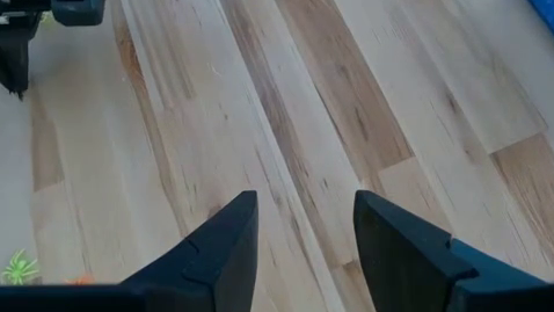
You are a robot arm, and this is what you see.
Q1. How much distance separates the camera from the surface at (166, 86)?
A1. Approximately 32.3 centimeters

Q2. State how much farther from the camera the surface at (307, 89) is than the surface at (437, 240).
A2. Approximately 22.1 centimeters

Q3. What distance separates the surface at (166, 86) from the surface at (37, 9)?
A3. Approximately 11.4 centimeters

